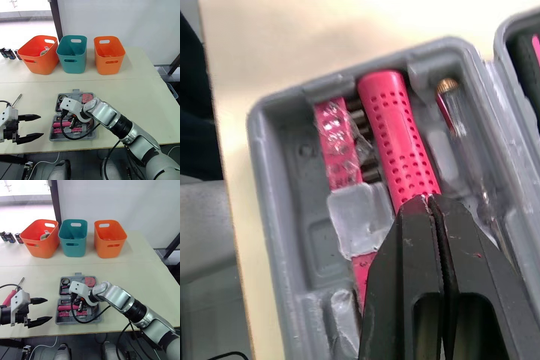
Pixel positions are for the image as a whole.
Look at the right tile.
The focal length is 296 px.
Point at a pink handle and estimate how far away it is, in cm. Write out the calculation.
Location: (394, 135)
Edges: (377, 145), (418, 131)
Size in pixels = sqrt((418 - 377)^2 + (145 - 131)^2) = 43 px
Actual size ≈ 2.0 cm
Distance = focal length * actual size / size in pixels = 296 * 2.0 / 43 = 13.8 cm
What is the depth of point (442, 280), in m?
0.06
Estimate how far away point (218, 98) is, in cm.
17.8
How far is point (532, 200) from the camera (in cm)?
12.3
